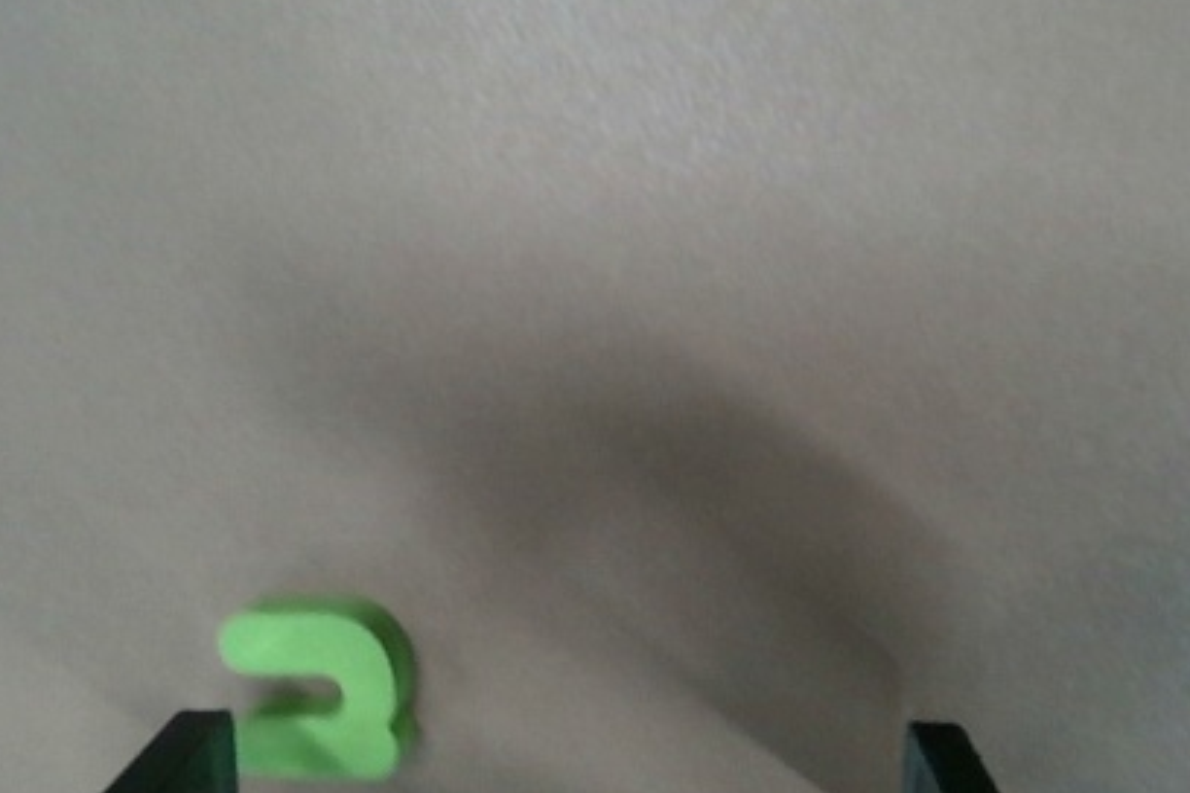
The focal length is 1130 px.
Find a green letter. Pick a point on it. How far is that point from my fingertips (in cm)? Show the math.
Where the fingertips would meet: at (571, 775), depth: about 16.4 cm
Green letter: at (380, 689), depth: about 15.6 cm
Ahead = object depth - fingertip depth = 15.6 - 16.4 = -0.8 cm
Right of the fingertips: about -2.6 cm
Down from the fingertips: about -1.5 cm
Straight-line distance = sqrt(ahead^2 + right^2 + down^2) = sqrt((-0.8)^2 + (-2.6)^2 + (-1.5)^2) = 3.1 cm
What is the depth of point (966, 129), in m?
0.14
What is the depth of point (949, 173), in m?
0.15
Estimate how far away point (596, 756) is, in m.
0.16
